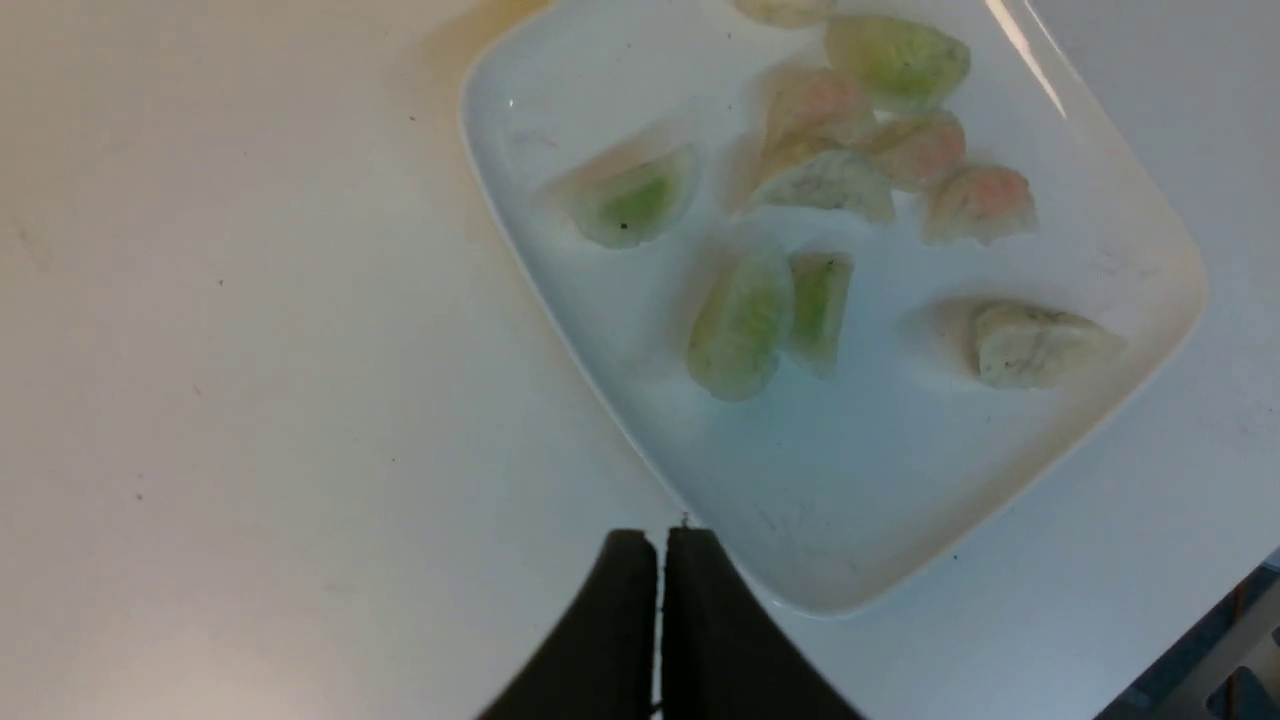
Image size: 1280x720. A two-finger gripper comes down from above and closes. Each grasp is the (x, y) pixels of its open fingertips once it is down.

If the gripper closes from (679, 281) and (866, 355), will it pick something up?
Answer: Yes

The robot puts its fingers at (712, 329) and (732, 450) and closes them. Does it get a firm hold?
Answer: No

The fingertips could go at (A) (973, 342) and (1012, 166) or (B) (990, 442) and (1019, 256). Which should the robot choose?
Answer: B

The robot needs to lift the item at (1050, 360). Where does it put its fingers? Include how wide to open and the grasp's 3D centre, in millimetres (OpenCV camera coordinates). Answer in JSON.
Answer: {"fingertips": [[1022, 455], [1049, 258]], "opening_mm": 79, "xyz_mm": [150, -6, 347]}

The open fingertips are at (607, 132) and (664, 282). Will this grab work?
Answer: Yes

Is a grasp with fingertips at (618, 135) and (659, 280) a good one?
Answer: Yes

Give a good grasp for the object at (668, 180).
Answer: [[613, 141], [673, 264]]

